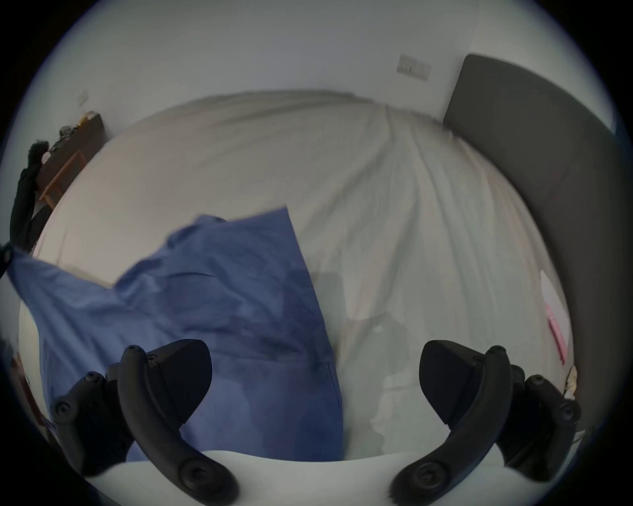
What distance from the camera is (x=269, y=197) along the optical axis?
24.2 cm

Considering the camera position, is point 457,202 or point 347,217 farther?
point 457,202

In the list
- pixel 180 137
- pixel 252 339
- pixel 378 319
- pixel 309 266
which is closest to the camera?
pixel 252 339

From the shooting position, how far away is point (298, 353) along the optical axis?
5.61 inches

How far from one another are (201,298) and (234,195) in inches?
5.93

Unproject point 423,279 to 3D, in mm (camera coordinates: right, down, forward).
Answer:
(125, 30, 194)

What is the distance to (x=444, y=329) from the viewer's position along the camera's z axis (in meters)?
0.16

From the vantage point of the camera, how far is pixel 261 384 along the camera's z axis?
12.6 centimetres

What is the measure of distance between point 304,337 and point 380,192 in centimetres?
22.9

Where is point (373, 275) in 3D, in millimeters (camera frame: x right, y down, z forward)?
(60, 24, 192)

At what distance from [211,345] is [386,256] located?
221mm

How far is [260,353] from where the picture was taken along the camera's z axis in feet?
0.46

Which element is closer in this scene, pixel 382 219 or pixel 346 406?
pixel 346 406

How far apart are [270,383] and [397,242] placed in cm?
20.5

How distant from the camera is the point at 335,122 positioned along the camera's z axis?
16.41 inches

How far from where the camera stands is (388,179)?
0.946 feet

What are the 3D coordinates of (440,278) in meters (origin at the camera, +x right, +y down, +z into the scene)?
(0.152, 0.030, 0.197)

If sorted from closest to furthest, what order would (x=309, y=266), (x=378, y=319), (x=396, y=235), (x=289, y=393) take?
(x=289, y=393) → (x=378, y=319) → (x=309, y=266) → (x=396, y=235)

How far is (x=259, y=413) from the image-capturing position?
0.363ft

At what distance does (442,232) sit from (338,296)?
19.0cm

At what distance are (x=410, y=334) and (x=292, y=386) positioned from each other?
121mm

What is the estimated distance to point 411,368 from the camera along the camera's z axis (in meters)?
0.14

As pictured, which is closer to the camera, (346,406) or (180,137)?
(346,406)
